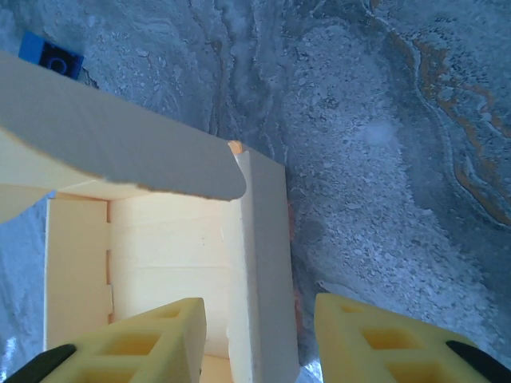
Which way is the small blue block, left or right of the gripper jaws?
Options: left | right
left

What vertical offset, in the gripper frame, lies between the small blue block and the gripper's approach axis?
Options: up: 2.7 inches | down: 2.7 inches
up: 2.7 inches

